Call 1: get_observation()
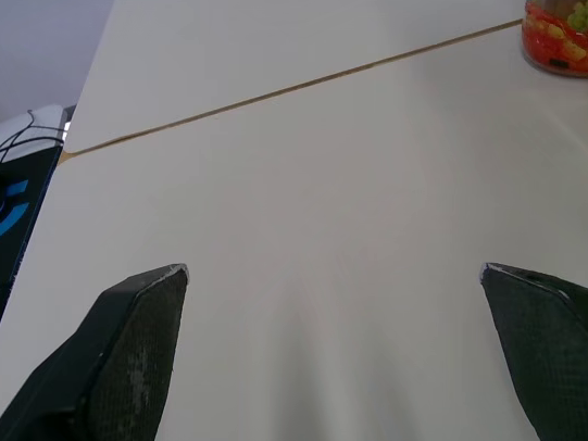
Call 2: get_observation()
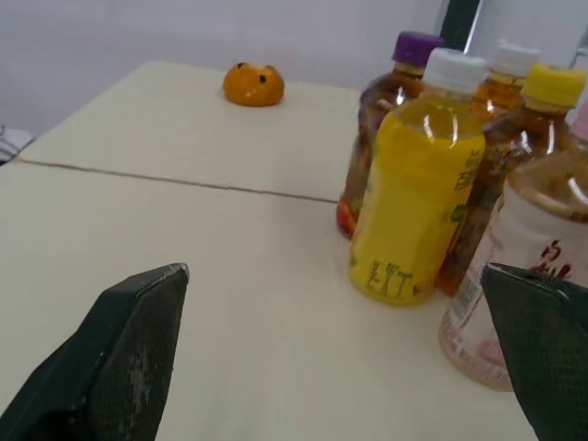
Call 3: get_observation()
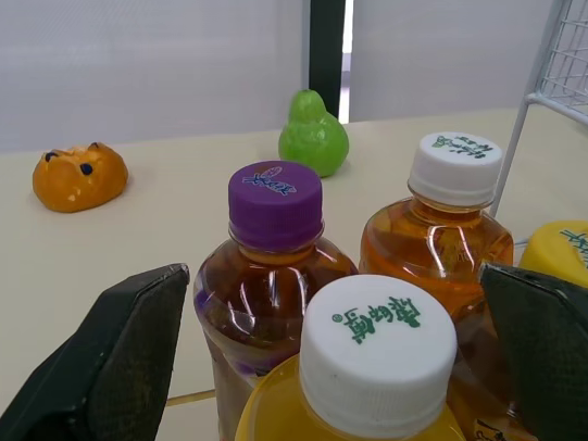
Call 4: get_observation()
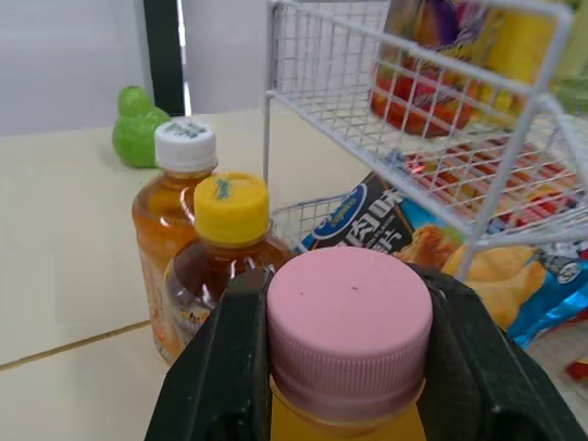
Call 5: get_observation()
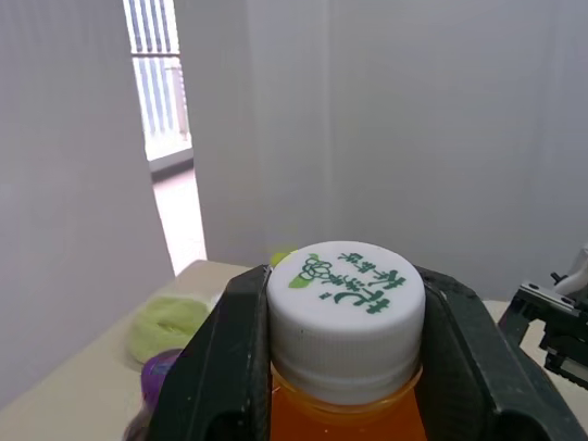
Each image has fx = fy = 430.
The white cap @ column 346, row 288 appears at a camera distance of 0.080 m.
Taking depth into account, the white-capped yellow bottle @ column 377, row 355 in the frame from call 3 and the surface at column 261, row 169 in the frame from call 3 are 0.078 m apart.
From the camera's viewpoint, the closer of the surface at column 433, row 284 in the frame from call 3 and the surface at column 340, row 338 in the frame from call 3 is the surface at column 340, row 338 in the frame from call 3.
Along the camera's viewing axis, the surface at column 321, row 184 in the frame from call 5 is 0.996 m out.
